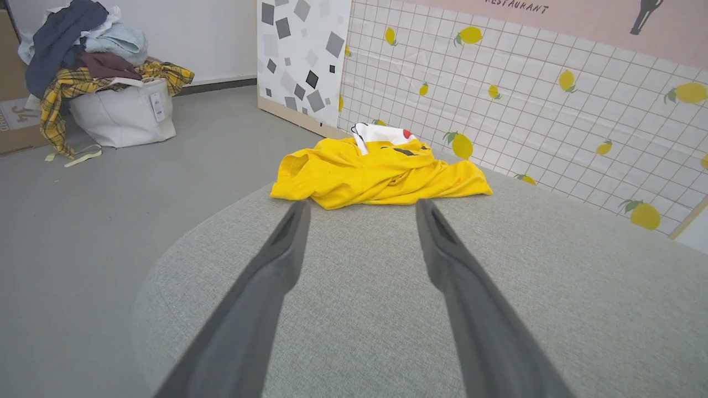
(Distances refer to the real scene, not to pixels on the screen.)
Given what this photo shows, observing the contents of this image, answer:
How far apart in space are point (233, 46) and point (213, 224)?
1.667 metres

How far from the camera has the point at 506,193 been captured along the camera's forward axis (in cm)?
42.3

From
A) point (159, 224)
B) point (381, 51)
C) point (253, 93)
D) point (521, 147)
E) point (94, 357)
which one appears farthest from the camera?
point (253, 93)

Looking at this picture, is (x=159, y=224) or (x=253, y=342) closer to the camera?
(x=253, y=342)

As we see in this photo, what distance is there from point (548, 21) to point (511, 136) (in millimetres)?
336

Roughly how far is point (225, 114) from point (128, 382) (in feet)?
4.097

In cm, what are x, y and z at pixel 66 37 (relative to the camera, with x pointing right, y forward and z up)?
(-87.7, 77.9, 46.6)

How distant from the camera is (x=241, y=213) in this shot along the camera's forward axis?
337 mm

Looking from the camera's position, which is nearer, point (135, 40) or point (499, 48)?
point (499, 48)

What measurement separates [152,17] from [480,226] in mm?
1665

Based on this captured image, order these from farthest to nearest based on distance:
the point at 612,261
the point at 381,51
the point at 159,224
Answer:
the point at 381,51 → the point at 159,224 → the point at 612,261

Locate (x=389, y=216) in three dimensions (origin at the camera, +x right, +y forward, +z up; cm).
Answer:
(4.6, 33.9, -3.5)

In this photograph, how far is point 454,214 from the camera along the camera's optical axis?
354 mm

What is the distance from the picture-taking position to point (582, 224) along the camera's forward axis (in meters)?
0.378

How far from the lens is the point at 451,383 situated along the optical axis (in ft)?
0.654

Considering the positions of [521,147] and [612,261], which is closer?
[612,261]

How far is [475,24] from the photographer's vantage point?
0.824 m

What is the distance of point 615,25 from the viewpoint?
2.152ft

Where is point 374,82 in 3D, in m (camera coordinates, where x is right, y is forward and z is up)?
(0.091, 1.085, 0.428)

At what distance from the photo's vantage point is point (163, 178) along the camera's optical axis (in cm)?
94.1

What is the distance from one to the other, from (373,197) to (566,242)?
25.0 cm

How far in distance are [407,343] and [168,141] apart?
127.7 cm

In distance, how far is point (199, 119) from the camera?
1347mm
